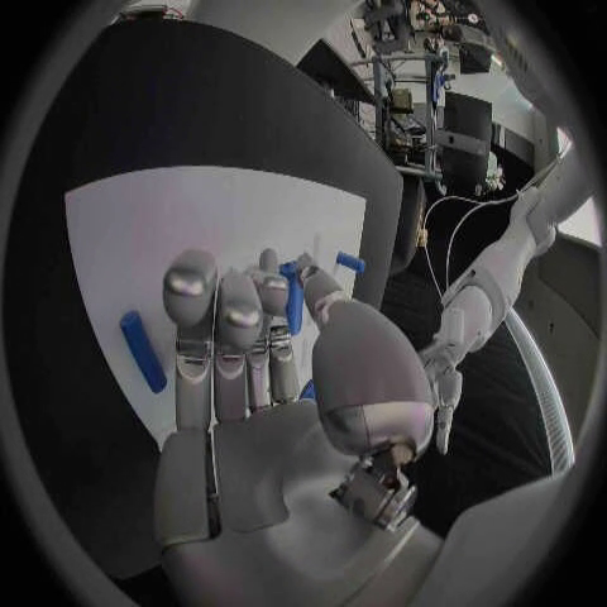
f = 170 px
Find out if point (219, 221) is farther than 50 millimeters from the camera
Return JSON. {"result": true}
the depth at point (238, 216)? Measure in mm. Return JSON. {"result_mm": 126}
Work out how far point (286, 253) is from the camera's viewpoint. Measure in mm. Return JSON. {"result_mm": 177}
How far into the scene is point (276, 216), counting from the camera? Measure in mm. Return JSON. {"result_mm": 154}
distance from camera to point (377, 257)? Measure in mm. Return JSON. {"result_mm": 453}
